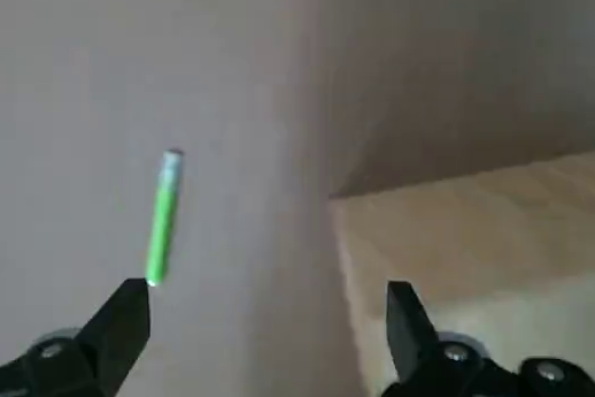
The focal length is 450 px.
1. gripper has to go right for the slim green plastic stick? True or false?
false
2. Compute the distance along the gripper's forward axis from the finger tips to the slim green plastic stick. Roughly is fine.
25 cm
